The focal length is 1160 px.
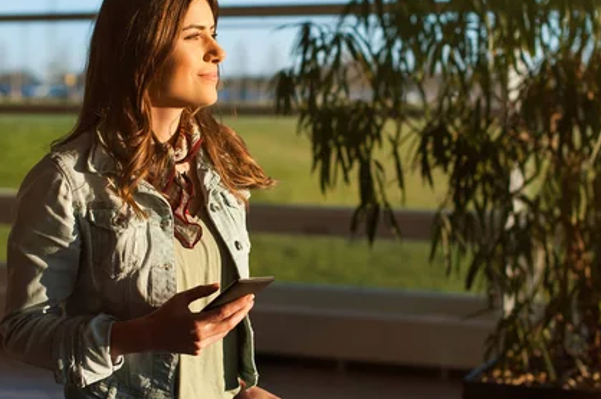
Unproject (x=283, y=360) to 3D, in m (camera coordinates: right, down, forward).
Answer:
(-0.09, 0.84, 6.00)

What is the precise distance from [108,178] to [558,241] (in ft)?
7.05

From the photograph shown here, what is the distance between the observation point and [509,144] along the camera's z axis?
3130mm

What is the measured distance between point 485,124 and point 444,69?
0.18 m

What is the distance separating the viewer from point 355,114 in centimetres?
318

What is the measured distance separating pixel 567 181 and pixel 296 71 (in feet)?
2.67

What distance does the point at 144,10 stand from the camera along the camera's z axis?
1484mm

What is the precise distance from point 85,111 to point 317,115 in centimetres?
169

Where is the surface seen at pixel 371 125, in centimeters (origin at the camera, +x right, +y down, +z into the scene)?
(19, -20, 316)

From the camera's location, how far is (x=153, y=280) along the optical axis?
1470mm

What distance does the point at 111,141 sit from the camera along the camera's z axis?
4.91 feet

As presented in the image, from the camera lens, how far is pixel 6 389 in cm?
534

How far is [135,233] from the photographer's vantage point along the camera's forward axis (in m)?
1.46

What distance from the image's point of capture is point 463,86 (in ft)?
10.2

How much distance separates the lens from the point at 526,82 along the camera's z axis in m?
3.08

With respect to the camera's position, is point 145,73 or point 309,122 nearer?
point 145,73

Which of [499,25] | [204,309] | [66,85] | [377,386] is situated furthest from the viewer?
[66,85]

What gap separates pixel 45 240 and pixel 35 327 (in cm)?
11

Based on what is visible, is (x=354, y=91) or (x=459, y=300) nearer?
(x=354, y=91)

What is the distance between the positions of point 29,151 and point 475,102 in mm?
4024

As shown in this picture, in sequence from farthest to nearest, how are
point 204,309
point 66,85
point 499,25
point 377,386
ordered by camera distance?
1. point 66,85
2. point 377,386
3. point 499,25
4. point 204,309

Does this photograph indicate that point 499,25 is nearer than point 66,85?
Yes

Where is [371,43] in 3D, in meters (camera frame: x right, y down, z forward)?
(0.20, -0.43, 3.18)
